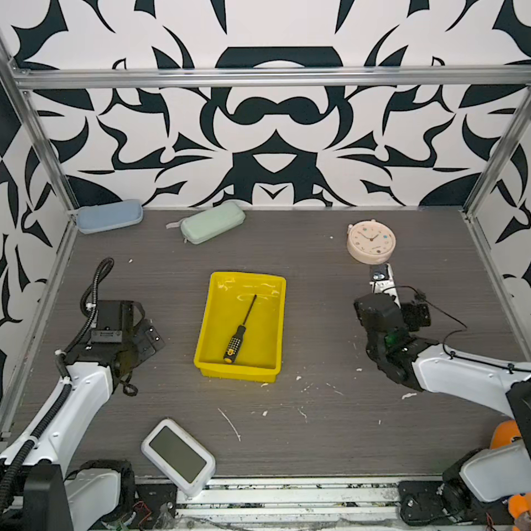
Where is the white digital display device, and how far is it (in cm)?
(171, 453), 77.2 cm
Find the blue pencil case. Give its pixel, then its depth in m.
(94, 219), 1.188 m
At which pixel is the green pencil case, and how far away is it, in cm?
(201, 227), 116.7 cm
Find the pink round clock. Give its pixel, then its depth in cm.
(370, 241), 112.3 cm
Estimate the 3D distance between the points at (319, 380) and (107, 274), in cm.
49.8
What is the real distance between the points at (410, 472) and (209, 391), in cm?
42.3
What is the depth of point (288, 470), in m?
0.80
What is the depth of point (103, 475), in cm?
62.5
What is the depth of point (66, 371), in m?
0.57
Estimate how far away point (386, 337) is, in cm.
69.8
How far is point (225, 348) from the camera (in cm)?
94.7
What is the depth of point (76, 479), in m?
0.59
